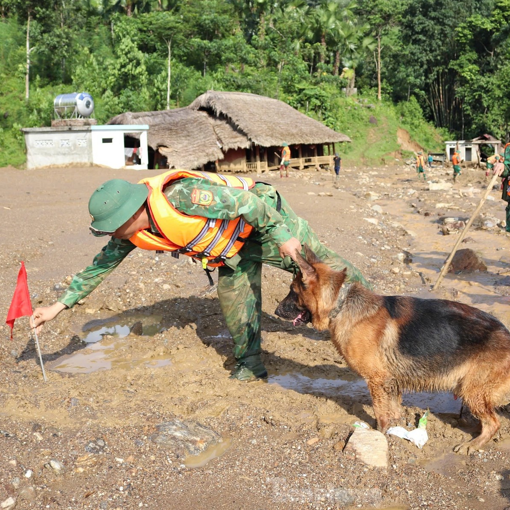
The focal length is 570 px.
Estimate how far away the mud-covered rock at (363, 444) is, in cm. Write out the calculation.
Opposite edges: (346, 444), (387, 460)
Physical size ≈ 30.4 cm
Apparent size = √((387 − 346)² + (460 − 444)²) = 44 px
Depth = focal length × physical size ÷ apparent size = 570 × 30.4 ÷ 44 = 393.8 cm
